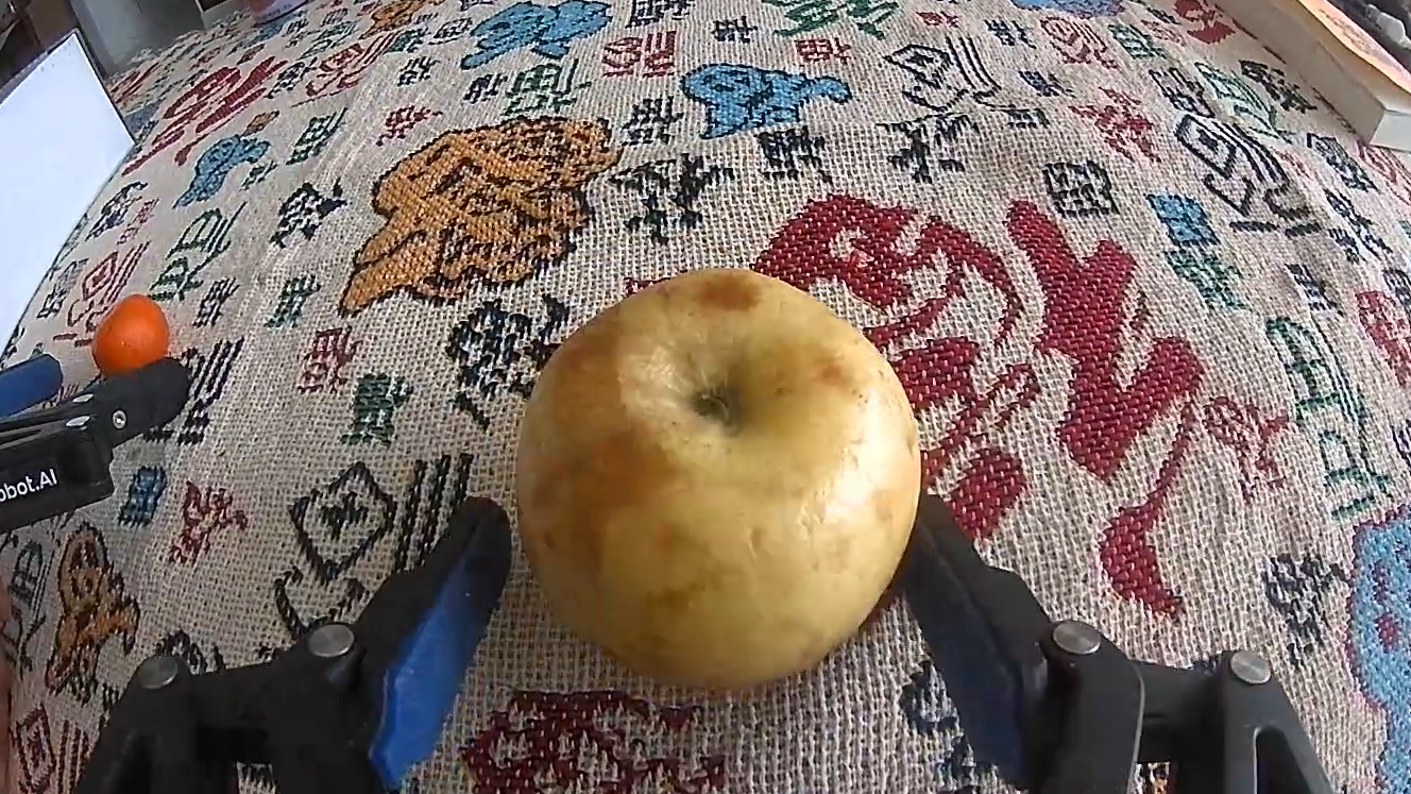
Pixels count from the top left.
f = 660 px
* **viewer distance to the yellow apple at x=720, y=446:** 8.6 centimetres.
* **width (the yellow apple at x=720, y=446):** 6.0 centimetres.
